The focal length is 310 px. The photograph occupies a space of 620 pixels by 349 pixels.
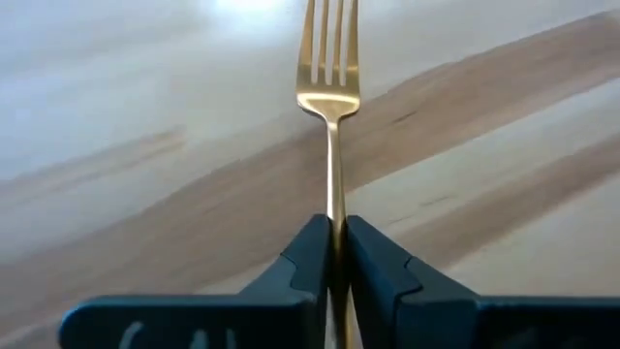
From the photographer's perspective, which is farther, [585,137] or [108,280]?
[585,137]

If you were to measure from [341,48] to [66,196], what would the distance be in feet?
0.425

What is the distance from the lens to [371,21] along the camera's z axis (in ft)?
0.552

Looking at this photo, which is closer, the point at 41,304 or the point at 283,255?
the point at 283,255

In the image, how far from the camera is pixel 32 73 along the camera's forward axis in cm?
13.3

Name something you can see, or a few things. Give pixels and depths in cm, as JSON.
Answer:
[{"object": "gold fork", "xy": [330, 92], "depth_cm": 13.0}, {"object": "tines", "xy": [323, 47], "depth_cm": 14.0}]

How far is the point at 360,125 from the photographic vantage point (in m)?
0.141

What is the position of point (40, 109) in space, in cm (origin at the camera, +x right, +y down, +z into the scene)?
(-11.2, -2.8, 12.7)

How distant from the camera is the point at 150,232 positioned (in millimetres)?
113

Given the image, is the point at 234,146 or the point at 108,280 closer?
the point at 108,280

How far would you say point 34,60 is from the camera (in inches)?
5.35

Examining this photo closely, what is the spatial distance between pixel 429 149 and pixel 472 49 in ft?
0.236

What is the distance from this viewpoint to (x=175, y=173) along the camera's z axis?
0.404 ft

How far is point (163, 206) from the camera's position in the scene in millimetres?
117

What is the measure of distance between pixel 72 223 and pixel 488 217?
161 millimetres

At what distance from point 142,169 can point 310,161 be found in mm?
66

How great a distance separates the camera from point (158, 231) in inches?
4.48

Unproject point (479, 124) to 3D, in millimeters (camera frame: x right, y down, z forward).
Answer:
(80, -25, 149)
